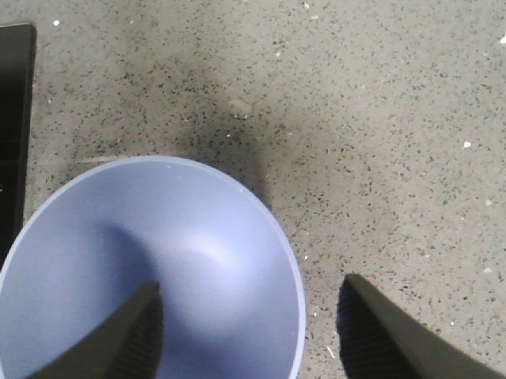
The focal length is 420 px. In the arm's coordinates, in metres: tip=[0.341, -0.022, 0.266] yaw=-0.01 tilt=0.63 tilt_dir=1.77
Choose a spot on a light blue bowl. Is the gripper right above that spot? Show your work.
Light blue bowl: at (169, 221)
Spot straight below the gripper: (282, 306)
Error right in the image ~ -0.072 m
Error up in the image ~ 0.053 m
Image right, in the arm's axes = (cos(yaw), sin(yaw)) = (cos(-0.01), sin(-0.01)) = (1.000, -0.010)
Image up, in the arm's axes = (-sin(yaw), cos(yaw)) = (0.010, 1.000)
Move = error right * image right + error up * image up = -0.072 * (1.000, -0.010) + 0.053 * (0.010, 1.000) = (-0.071, 0.054) m
Target = tip + move = (0.341, -0.022) + (-0.071, 0.054) = (0.270, 0.032) m
Distance to move = sqrt((-0.071)**2 + 0.054**2) = 0.089 m
Lined up (within 0.02 m)? 0.089 >= 0.02, so no
